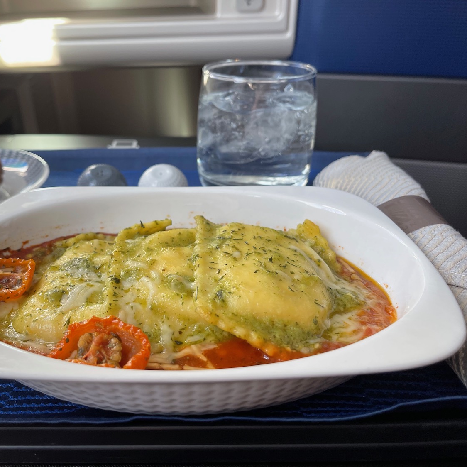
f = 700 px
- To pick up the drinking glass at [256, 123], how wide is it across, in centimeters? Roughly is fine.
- 7 centimeters
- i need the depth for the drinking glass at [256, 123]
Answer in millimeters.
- 396 millimeters
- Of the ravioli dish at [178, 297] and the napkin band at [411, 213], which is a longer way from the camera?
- the napkin band
